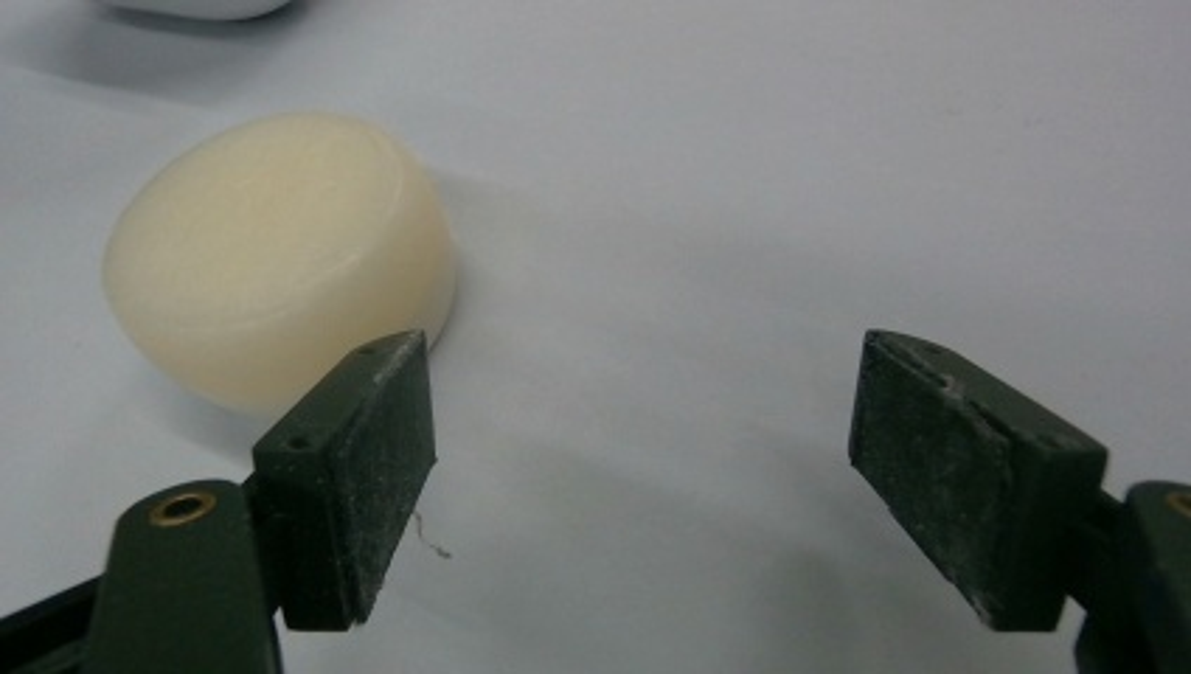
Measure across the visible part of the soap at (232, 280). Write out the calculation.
Actual size ≈ 6.2 cm
Opposite edges: (124, 330), (433, 189)
Apparent size = sqrt((433 - 124)^2 + (330 - 189)^2) = 340 px
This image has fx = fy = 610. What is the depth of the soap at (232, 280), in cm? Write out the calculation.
Depth = focal length * actual size / apparent size = 610 * 6.2 / 340 = 11.1 cm
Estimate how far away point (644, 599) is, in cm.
10.3
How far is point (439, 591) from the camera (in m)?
0.108
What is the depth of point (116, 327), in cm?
15.3
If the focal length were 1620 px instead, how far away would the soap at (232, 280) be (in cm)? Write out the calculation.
Depth = focal length * actual size / apparent size = 1620 * 6.2 / 340 = 29.5 cm
